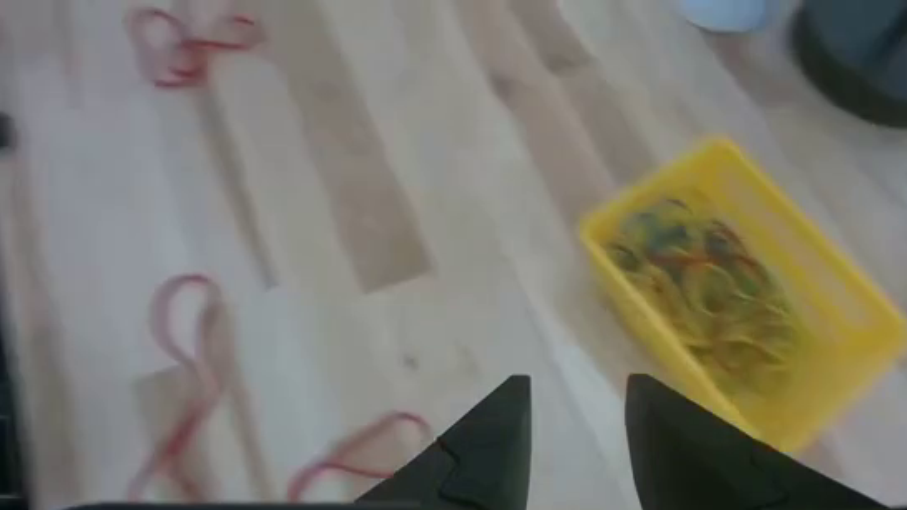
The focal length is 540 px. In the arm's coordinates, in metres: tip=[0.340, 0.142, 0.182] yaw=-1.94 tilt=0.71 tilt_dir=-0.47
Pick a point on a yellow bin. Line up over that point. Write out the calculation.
Yellow bin: pixel (856, 333)
Going straight down, the gripper lands at: (519, 461)
Error right in the picture ~ 0.188 m
Error up in the picture ~ 0.068 m
Picture right, in the arm's axes = (cos(yaw), sin(yaw)) = (cos(-1.94), sin(-1.94)) = (-0.361, -0.933)
Picture up, in the arm's axes = (-sin(yaw), cos(yaw)) = (0.933, -0.361)
Move = error right * picture right + error up * picture up = 0.188 * (-0.361, -0.933) + 0.068 * (0.933, -0.361) = (-0.004, -0.200) m
Goal = tip + move = (0.340, 0.142) + (-0.004, -0.200) = (0.336, -0.058) m
Length of the move = sqrt((-0.004)**2 + (-0.200)**2) = 0.200 m
Already lined up (within 0.02 m)? 0.200 >= 0.02, so no
